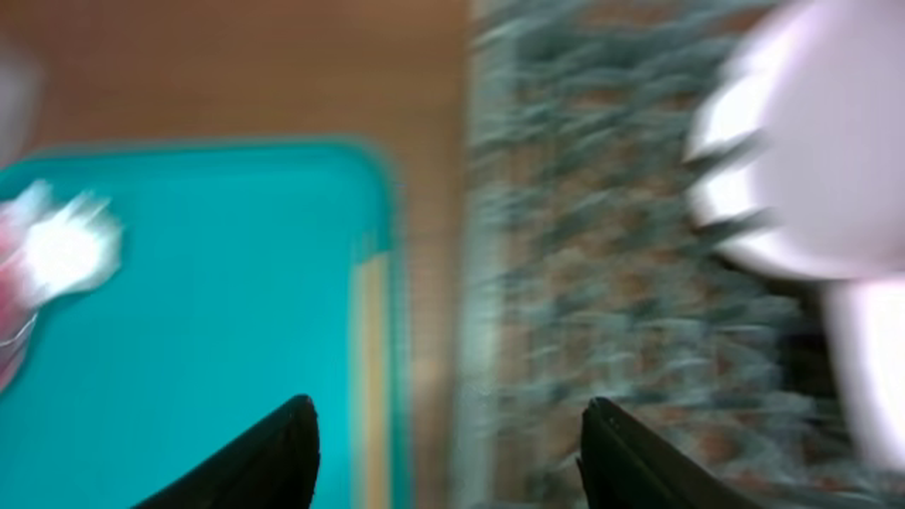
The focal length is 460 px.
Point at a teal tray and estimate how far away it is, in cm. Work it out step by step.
Position in the image: (171, 354)
Edges: (37, 325), (402, 325)
Size in the image = 402 - 37 = 365 px
Real size ≈ 25.7 cm
Distance from the camera = focal length × real size / size in the image = 460 × 25.7 / 365 = 32.4 cm
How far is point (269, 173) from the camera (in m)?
0.359
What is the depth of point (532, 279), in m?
0.335
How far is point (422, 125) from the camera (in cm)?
37.8
